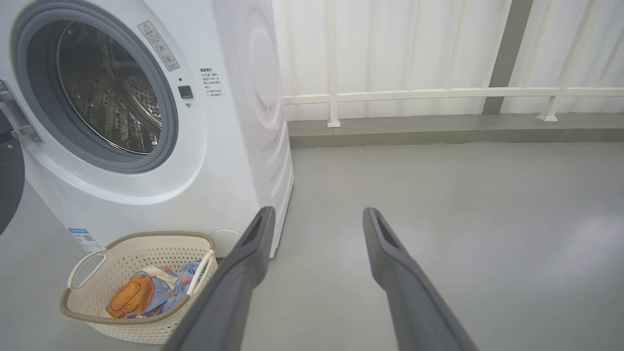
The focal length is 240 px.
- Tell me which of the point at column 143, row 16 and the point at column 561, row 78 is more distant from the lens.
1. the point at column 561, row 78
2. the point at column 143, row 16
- 1
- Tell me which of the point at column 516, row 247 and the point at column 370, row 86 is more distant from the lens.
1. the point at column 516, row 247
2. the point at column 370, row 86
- 2
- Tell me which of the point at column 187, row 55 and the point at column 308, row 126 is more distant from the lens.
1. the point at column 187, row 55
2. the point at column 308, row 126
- 2
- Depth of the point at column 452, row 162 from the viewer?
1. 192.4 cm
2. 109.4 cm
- 2
